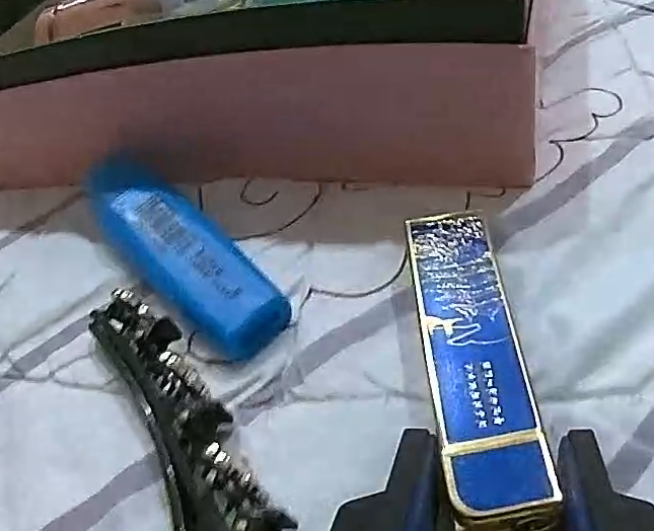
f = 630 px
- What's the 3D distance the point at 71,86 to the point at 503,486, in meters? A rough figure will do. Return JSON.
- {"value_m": 0.18}
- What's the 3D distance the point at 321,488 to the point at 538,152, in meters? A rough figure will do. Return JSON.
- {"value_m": 0.12}
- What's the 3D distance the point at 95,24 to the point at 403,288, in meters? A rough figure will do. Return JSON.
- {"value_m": 0.20}
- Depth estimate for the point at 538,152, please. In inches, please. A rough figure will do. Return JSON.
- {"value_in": 7}
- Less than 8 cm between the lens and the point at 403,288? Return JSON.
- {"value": false}
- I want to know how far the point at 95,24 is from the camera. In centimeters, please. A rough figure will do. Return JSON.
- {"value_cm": 26}
